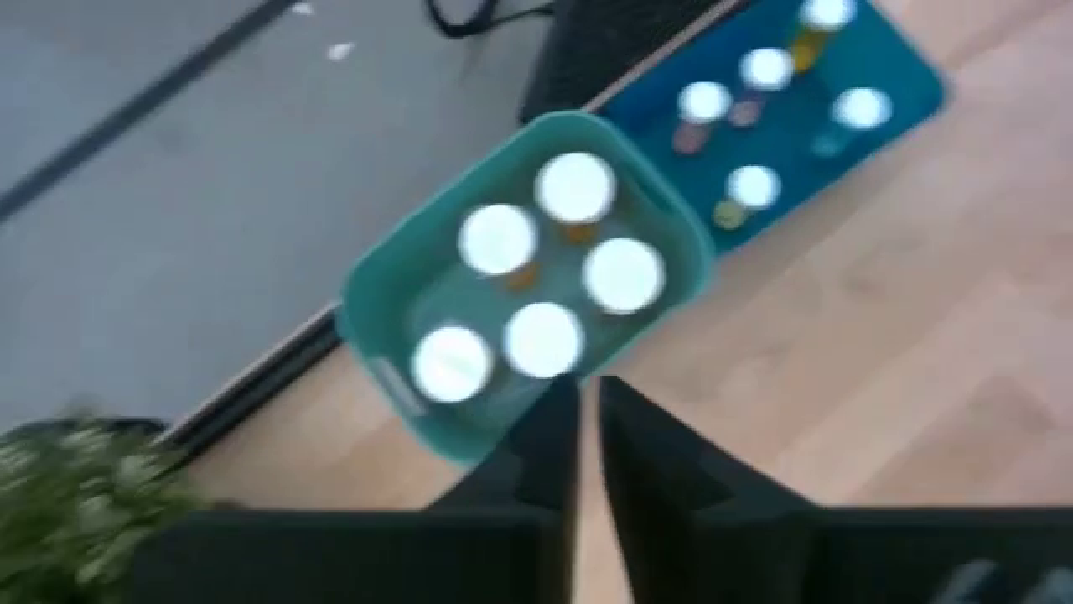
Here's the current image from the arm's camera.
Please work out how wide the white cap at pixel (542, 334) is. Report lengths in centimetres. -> About 4.5 cm.
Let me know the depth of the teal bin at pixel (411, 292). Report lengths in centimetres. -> About 38.3 cm.
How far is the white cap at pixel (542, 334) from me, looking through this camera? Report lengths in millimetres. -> About 320 mm.
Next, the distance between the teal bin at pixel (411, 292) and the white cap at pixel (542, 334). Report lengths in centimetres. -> About 11.4 cm.
